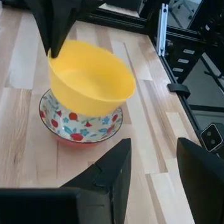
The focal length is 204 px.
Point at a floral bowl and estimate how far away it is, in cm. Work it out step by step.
Position in the image: (81, 126)
Edges: (39, 110), (118, 130)
Size in pixels = sqrt((118 - 39)**2 + (130 - 110)**2) = 81 px
Physical size ~ 11.1 cm
Distance from the camera = focal length * physical size / size in pixels = 204 * 11.1 / 81 = 28.0 cm
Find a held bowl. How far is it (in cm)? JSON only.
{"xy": [91, 78], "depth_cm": 29.8}
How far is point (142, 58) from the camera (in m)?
0.561
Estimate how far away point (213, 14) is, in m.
0.702
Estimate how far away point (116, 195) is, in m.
0.066
